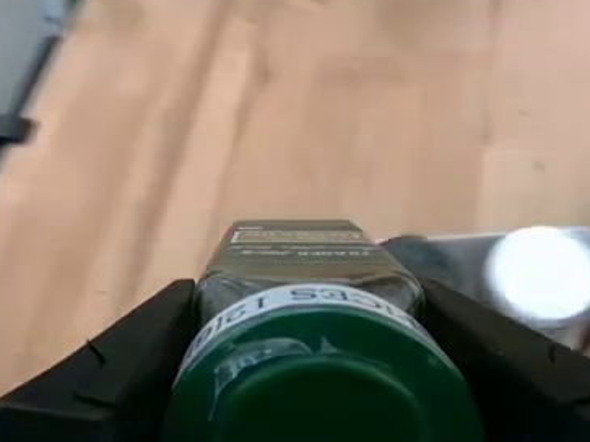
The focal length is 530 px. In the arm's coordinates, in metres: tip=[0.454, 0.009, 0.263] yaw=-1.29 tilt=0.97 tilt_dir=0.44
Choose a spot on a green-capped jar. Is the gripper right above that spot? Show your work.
Green-capped jar: at (319, 377)
Where the gripper would land: (298, 299)
Gap right in the picture ≈ 0.007 m
Gap up in the picture ≈ -0.026 m
Picture right, in the arm's axes = (cos(yaw), sin(yaw)) = (cos(-1.29), sin(-1.29)) = (0.277, -0.961)
Picture up, in the arm's axes = (-sin(yaw), cos(yaw)) = (0.961, 0.277)
Move = gap right × picture right + gap up × picture up = 0.007 × (0.277, -0.961) + (-0.026) × (0.961, 0.277) = (-0.023, -0.014) m
Target = tip + move = (0.454, 0.009) + (-0.023, -0.014) = (0.431, -0.005) m
Length of the move = √((-0.023)² + (-0.014)²) = 0.027 m
Lined up (within 0.02 m)? 0.027 ≥ 0.02, so no
